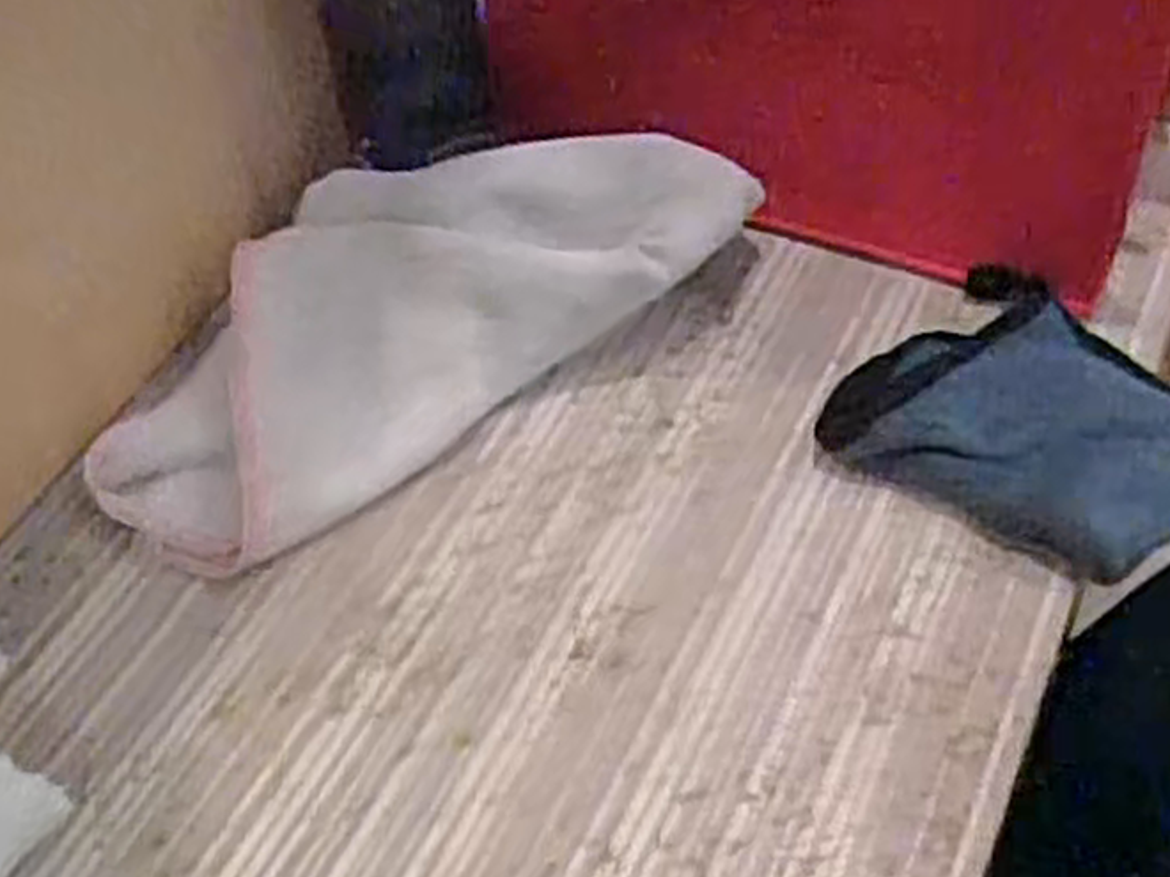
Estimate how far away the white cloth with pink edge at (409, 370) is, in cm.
59.6
